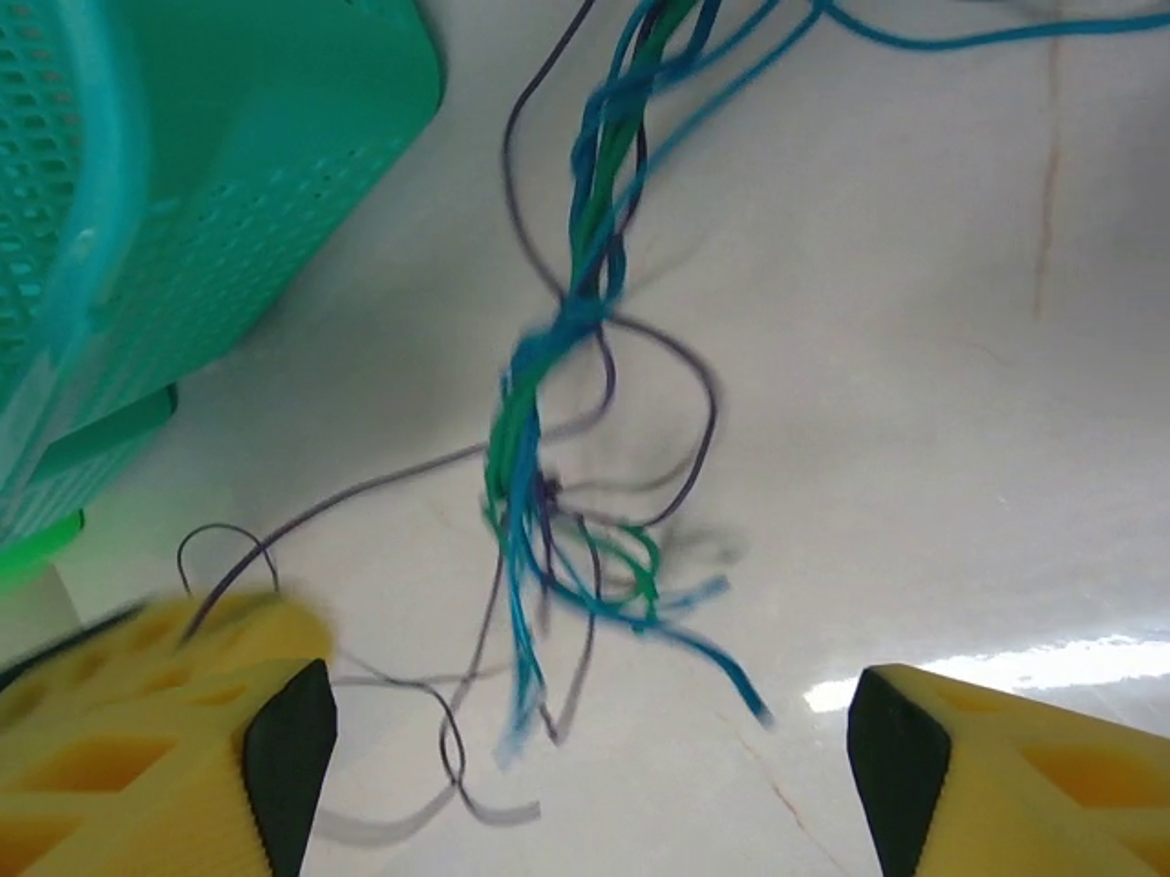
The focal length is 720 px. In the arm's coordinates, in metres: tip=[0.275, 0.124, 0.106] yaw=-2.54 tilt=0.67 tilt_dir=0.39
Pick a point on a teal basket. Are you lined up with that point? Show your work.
Teal basket: at (189, 141)
Going straight down, the gripper lands at: (843, 481)
Gap right in the image ≈ -0.088 m
Gap up in the image ≈ 0.071 m
Image right, in the arm's axes = (cos(yaw), sin(yaw)) = (cos(-2.54), sin(-2.54)) = (-0.824, -0.566)
Image up, in the arm's axes = (-sin(yaw), cos(yaw)) = (0.566, -0.824)
Move = gap right × image right + gap up × image up = -0.088 × (-0.824, -0.566) + 0.071 × (0.566, -0.824) = (0.113, -0.009) m
New position = tip + move = (0.275, 0.124) + (0.113, -0.009) = (0.388, 0.115) m
Distance to move = √(0.113² + (-0.009)²) = 0.113 m
Lined up (within 0.02 m)? 0.113 ≥ 0.02, so no
